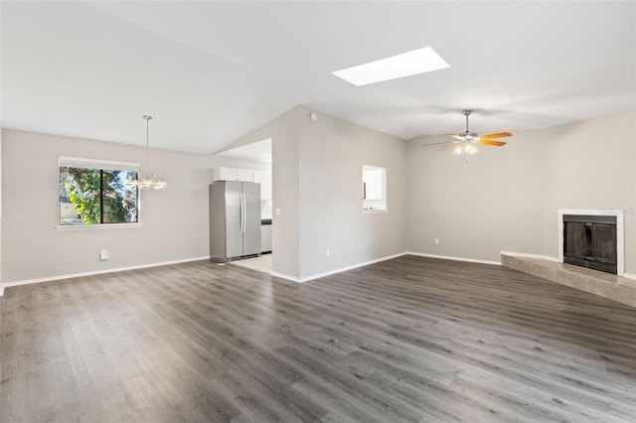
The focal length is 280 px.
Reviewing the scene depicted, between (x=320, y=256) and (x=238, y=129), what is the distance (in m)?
3.03

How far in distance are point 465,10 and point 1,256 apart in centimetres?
728

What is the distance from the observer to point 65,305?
383 centimetres

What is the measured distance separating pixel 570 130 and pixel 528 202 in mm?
1481

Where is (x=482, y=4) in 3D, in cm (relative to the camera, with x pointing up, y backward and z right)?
(165, -226, 131)

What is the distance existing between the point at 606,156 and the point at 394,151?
3.77 metres

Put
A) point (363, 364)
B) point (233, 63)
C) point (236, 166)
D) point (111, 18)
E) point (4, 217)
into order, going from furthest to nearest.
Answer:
point (236, 166) → point (4, 217) → point (233, 63) → point (111, 18) → point (363, 364)

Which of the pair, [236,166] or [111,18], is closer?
[111,18]

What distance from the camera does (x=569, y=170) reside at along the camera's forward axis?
17.0ft

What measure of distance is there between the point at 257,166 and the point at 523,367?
284 inches

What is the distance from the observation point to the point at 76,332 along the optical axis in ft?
9.85

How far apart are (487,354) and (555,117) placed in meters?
4.62

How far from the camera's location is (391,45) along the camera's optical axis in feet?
9.51

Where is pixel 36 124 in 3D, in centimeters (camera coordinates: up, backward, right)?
(144, -471, -467)

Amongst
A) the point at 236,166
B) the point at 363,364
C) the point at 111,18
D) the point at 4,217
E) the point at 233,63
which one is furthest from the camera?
the point at 236,166

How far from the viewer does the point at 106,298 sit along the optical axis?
411 centimetres

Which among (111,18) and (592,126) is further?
(592,126)

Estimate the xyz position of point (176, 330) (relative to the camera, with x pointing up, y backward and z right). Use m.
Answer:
(-1.26, -3.01, -1.50)

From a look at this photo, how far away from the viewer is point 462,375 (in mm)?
2154

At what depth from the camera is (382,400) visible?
6.18ft

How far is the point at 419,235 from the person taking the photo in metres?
7.35

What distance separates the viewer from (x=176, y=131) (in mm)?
5590

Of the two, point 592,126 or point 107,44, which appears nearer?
point 107,44
